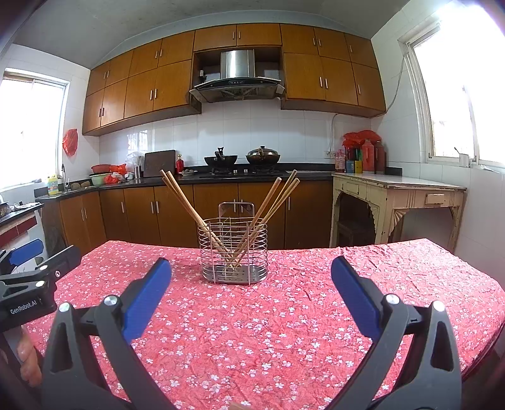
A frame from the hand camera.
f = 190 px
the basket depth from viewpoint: 45.8 centimeters.
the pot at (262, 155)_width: 17.4 centimeters.
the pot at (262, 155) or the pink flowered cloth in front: The pink flowered cloth.
